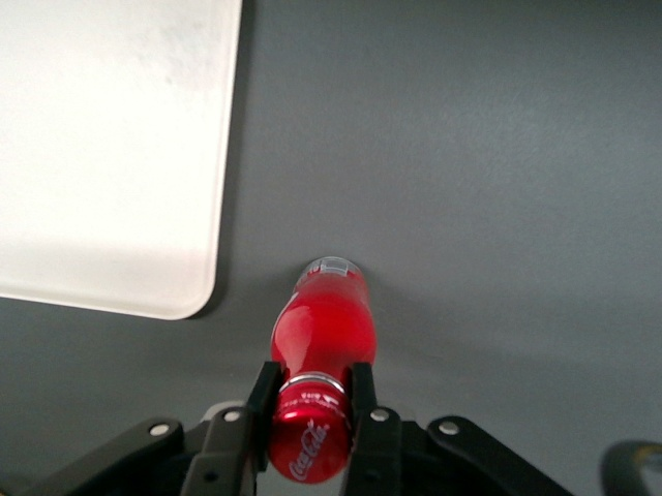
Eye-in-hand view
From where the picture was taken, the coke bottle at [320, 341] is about 0.156 m away.
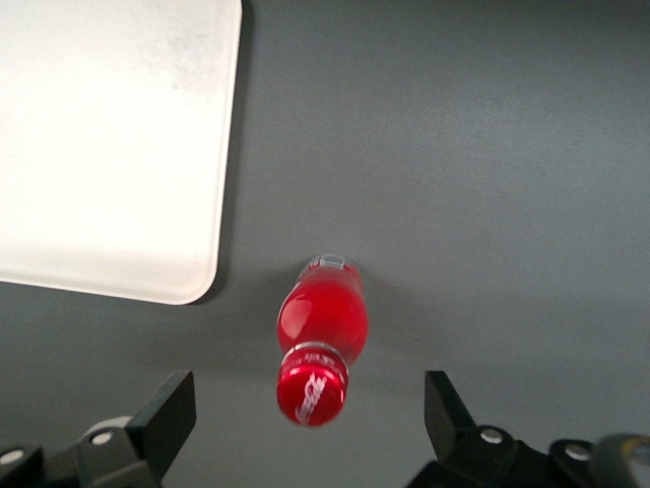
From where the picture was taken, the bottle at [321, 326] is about 0.183 m away.
